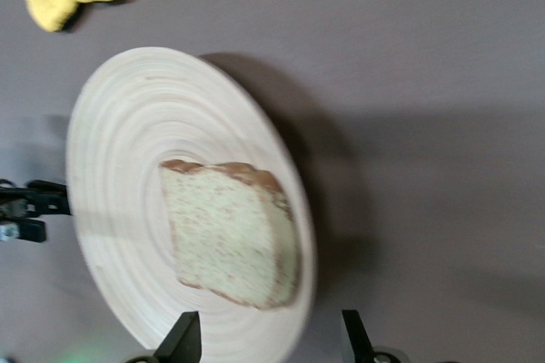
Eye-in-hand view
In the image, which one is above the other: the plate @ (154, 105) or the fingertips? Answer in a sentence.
The plate @ (154, 105) appears above the fingertips in the image.
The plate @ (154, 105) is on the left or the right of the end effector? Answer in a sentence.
To center on the plate @ (154, 105), the arm must translate left.
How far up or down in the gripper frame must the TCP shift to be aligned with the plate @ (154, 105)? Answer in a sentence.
Measured in the wrist cam image, the plate @ (154, 105)'s vertical distance from the end effector's aim line is 0.122 metres up.
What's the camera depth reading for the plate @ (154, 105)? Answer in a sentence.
The distance from the camera to the plate @ (154, 105) is 0.301 metres.
